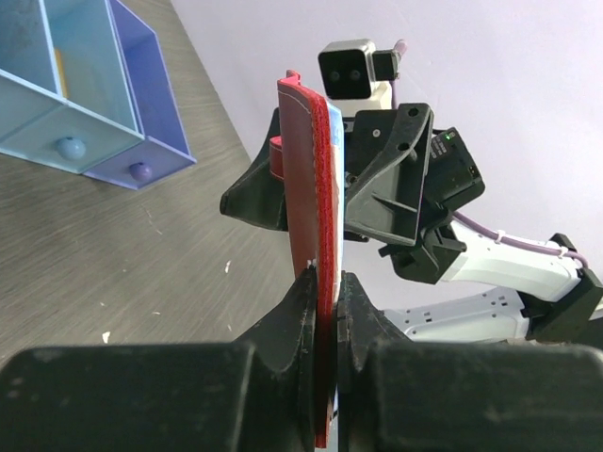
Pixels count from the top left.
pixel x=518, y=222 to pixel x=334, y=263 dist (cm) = 80.2
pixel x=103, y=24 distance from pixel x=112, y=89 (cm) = 6.9
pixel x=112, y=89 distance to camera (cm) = 37.7
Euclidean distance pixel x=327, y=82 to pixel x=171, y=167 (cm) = 18.5
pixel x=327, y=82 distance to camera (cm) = 33.6
